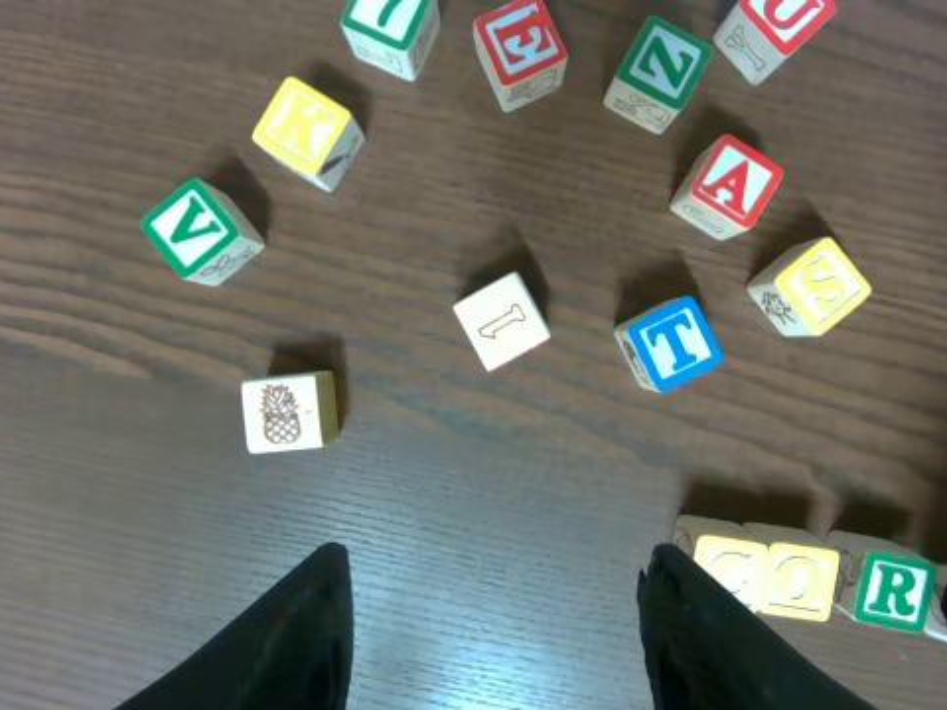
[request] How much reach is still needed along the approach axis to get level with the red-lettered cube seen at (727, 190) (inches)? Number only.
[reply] 7.4
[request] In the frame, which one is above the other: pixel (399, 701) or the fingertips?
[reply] the fingertips
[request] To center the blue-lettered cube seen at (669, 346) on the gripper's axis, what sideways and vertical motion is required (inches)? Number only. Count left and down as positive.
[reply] [-2.8, +1.5]
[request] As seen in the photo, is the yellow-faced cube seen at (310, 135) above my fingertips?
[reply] yes
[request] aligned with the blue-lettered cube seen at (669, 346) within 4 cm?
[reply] no
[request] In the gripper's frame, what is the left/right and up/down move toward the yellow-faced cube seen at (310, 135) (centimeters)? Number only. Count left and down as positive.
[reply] [+7.1, -3.9]
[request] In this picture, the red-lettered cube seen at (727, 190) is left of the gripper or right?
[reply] right
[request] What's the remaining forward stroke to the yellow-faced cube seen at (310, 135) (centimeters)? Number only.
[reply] 19.6
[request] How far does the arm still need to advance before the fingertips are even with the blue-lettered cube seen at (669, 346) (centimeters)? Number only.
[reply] 16.3
